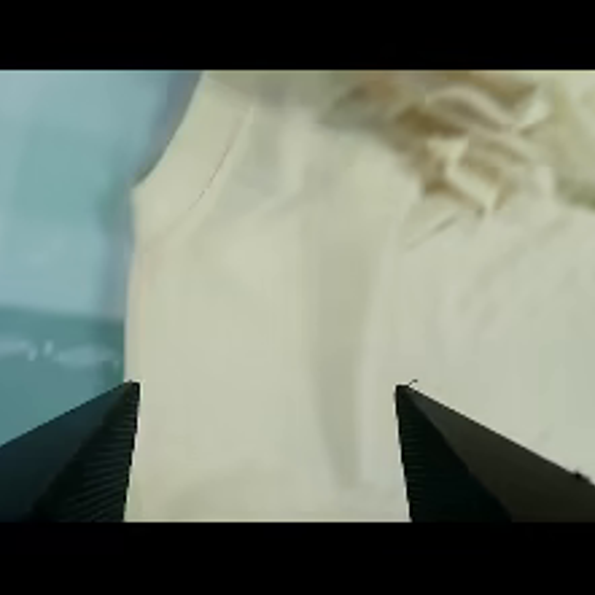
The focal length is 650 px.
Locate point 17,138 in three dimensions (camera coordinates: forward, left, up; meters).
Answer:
(0.228, 0.100, 0.057)

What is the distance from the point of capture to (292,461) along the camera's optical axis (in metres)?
0.345

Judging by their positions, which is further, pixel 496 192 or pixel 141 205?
pixel 496 192

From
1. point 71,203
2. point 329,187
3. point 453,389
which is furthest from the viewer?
point 453,389

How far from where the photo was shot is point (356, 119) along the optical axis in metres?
0.315

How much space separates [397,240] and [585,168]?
0.523 ft

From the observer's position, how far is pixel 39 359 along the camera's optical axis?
253mm

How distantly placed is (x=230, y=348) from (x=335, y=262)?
7.0cm

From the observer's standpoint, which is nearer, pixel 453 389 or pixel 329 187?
pixel 329 187

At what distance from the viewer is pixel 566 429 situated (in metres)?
0.490

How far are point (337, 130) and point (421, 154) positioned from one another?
0.057 metres

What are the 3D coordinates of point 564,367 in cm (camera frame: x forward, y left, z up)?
(46.7, -19.0, -5.0)

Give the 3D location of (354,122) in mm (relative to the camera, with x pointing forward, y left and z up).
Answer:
(314, -27, 85)

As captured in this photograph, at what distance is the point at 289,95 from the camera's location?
29.1 centimetres

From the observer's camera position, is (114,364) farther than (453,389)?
No

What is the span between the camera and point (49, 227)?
24.2cm

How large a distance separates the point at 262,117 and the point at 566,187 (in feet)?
0.746

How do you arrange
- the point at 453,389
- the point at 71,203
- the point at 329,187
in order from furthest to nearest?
the point at 453,389
the point at 329,187
the point at 71,203

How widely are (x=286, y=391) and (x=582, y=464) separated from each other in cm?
30.5

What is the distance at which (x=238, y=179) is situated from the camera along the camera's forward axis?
28.6 centimetres

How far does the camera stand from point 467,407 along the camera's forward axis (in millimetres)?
416

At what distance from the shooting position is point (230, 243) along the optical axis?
29.1cm

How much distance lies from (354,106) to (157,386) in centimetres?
16.1
